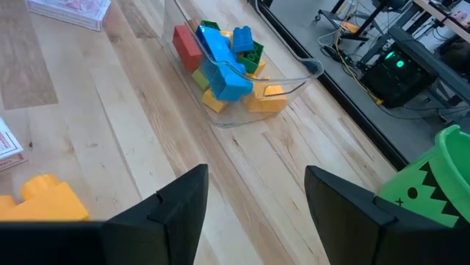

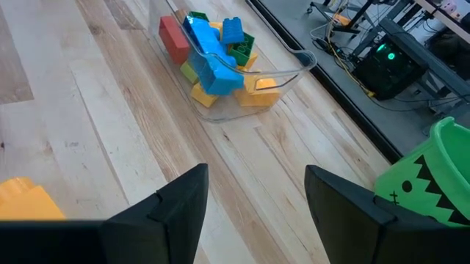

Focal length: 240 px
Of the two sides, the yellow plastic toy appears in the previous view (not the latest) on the left.
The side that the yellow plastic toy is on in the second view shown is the left.
